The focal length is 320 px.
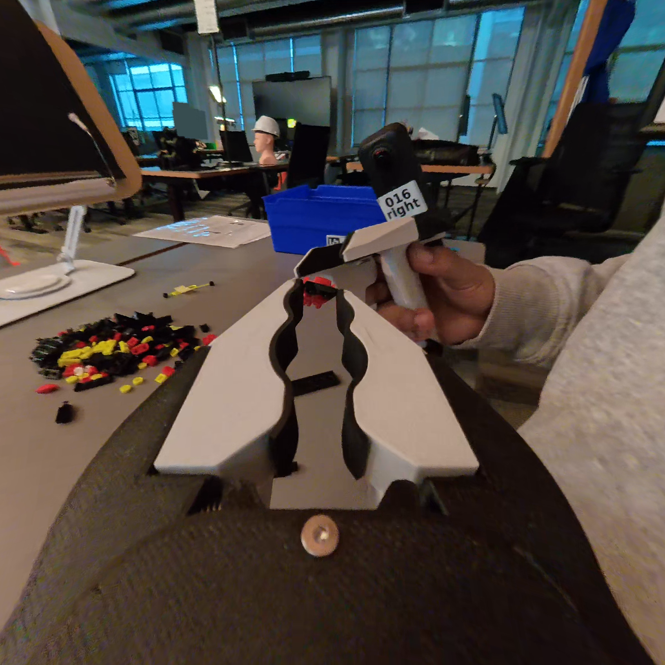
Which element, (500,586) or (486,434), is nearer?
(500,586)

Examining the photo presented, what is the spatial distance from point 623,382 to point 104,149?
62.0cm

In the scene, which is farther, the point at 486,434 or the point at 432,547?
the point at 486,434

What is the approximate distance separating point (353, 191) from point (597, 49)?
2.384 m

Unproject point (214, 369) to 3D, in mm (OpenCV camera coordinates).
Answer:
(-33, 10, 88)

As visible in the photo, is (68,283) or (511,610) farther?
(68,283)

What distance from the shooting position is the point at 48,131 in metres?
0.375

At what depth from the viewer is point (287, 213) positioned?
1.829 feet

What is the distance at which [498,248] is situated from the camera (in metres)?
2.341

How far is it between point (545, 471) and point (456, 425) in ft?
0.059

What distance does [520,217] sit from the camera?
6.446 feet

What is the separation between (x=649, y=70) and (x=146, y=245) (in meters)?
7.328

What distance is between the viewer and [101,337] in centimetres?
33.4

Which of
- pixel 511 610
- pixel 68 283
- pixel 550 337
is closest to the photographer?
pixel 511 610

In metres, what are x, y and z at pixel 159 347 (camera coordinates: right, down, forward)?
(-0.182, 0.014, 0.328)

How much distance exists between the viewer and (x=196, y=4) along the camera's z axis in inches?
86.44

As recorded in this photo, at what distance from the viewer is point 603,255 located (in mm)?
2637

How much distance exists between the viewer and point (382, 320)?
0.110m

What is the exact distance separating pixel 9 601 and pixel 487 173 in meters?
1.867

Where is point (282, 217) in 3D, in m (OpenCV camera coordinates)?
(-0.092, -0.213, 0.566)

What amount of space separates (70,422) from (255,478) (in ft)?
0.862

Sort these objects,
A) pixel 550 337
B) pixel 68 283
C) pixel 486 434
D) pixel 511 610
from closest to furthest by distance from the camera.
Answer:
pixel 511 610
pixel 486 434
pixel 550 337
pixel 68 283

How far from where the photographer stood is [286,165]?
2.852 meters
